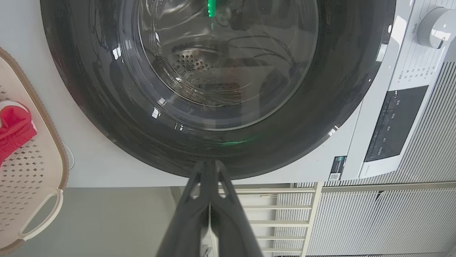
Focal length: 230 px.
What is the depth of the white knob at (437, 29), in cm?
30.1
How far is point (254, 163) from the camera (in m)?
0.438
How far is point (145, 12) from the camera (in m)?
0.380
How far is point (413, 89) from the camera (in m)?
0.367
